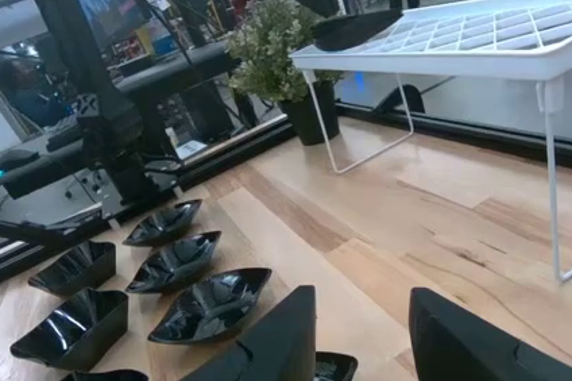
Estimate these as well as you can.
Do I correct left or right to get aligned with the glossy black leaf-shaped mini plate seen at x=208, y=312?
left
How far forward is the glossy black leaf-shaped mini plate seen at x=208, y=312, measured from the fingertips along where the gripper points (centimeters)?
21.3 centimeters
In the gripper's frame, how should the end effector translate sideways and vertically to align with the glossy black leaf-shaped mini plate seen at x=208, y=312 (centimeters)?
left 10.3 centimeters and down 13.4 centimeters
